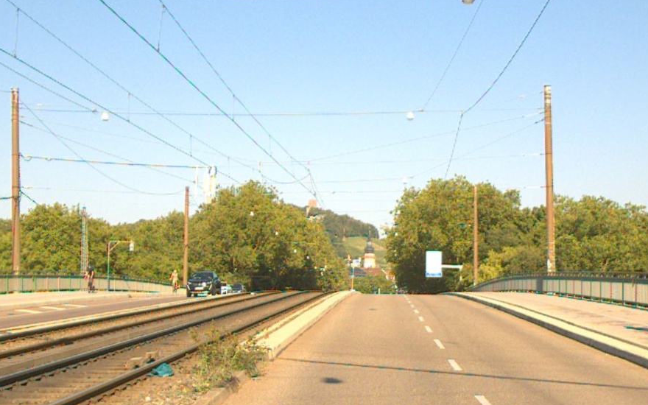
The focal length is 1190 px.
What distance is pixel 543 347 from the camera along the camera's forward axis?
24617 millimetres

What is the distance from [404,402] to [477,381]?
3.02m

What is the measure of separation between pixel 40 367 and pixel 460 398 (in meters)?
7.36

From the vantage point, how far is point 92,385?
16.4m

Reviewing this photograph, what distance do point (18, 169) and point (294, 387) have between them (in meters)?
56.7

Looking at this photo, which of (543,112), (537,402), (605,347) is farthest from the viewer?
(543,112)

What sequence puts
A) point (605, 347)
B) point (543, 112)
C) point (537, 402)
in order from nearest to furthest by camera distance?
1. point (537, 402)
2. point (605, 347)
3. point (543, 112)

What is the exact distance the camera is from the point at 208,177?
69.5 metres

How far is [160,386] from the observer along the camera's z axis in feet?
50.8

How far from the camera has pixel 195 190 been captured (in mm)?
69245

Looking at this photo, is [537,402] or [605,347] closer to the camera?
[537,402]

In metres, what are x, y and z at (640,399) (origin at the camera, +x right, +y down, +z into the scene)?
(4.05, 2.40, 14.92)

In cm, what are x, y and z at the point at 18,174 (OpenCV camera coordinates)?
(-1761, -151, 7015)

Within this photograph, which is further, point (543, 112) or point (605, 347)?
point (543, 112)

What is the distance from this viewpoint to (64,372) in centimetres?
1798

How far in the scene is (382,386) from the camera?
1650 cm

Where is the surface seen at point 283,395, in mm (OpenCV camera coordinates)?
(-524, 2358, 15218)

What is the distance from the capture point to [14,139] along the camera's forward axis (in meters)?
70.3

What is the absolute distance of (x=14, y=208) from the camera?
69.9 m

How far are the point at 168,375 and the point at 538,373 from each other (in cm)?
570

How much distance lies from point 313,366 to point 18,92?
5445 centimetres

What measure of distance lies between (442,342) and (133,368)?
9.12m
